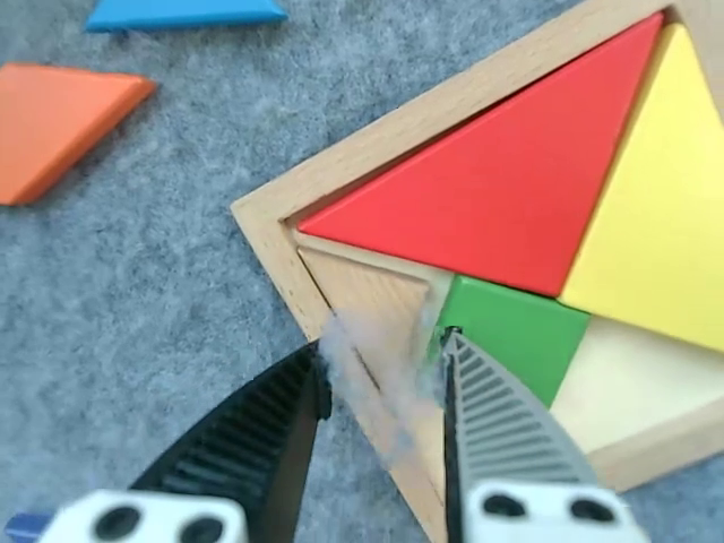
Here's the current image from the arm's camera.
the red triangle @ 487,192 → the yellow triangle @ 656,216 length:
4.0 cm
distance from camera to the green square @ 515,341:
13.0 cm
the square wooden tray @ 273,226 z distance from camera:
12.7 cm
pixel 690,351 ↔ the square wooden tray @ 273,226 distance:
11.5 cm
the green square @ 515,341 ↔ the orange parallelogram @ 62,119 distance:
12.3 cm
